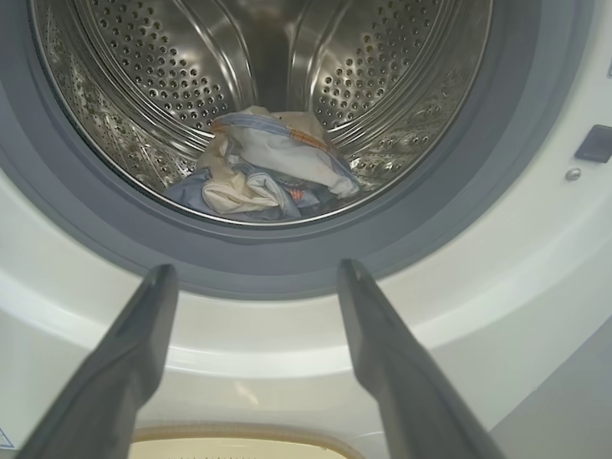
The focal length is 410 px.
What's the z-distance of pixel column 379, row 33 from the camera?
492 millimeters
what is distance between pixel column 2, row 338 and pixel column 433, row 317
327 millimeters
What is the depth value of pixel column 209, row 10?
465 millimeters
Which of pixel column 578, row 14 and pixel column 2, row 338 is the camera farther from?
pixel column 2, row 338
